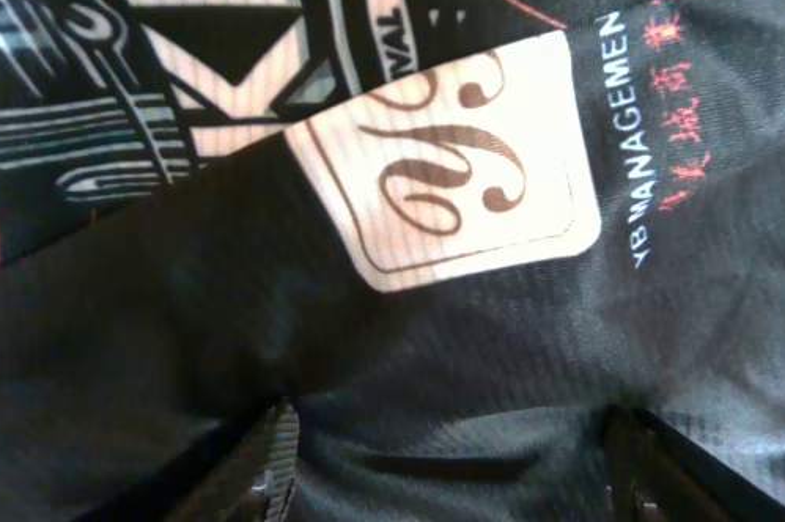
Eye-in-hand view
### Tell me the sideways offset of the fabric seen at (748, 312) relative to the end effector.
5.9 cm right

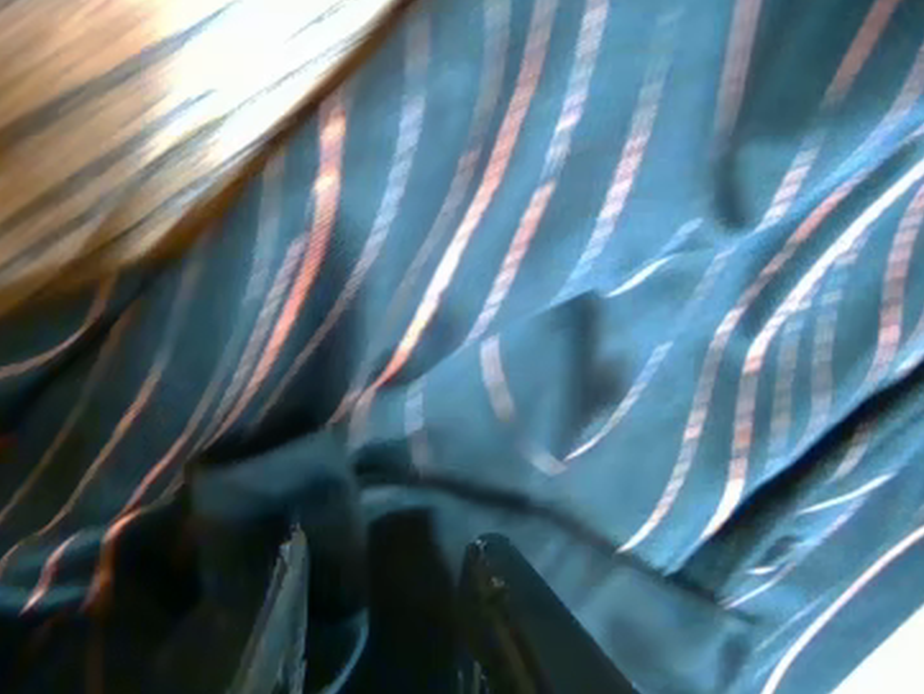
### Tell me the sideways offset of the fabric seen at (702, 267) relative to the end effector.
4.7 cm right

